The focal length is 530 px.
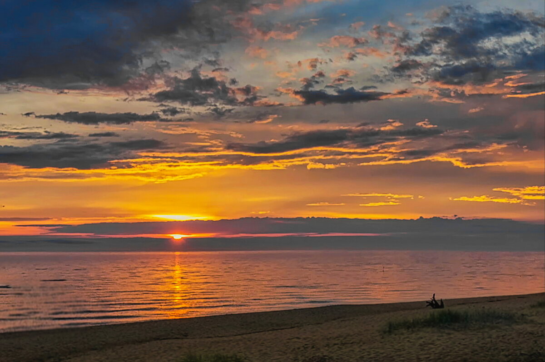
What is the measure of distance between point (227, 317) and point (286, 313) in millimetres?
5490

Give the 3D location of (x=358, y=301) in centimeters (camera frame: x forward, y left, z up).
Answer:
(6100, -991, -1393)

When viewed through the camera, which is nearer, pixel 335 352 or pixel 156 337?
pixel 335 352

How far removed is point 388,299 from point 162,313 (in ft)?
87.9

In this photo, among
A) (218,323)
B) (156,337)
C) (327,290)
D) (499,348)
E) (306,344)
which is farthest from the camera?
(327,290)

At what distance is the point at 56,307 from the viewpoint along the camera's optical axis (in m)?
58.5

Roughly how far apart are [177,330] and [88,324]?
1087 cm

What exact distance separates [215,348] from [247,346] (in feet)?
5.51

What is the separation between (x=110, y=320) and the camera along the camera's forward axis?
46812 millimetres

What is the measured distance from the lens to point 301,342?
26812 mm

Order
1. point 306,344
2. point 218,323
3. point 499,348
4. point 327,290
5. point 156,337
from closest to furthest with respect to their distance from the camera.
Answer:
point 499,348 < point 306,344 < point 156,337 < point 218,323 < point 327,290

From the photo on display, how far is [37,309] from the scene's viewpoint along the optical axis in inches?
2227

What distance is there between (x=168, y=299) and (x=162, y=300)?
1.58 metres

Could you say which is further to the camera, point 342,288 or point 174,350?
point 342,288

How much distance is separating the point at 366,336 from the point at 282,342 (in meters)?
4.28

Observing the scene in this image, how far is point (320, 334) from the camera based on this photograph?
2900 centimetres

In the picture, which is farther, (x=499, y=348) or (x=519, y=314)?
(x=519, y=314)

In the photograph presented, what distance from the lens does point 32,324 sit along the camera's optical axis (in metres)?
45.0

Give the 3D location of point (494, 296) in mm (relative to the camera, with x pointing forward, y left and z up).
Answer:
(60625, -25566, -13319)

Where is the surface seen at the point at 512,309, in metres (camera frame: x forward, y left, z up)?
(35.03, -15.92, -8.51)

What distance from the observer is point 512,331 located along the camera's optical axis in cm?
2484

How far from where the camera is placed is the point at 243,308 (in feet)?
179

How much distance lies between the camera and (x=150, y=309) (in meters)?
55.6
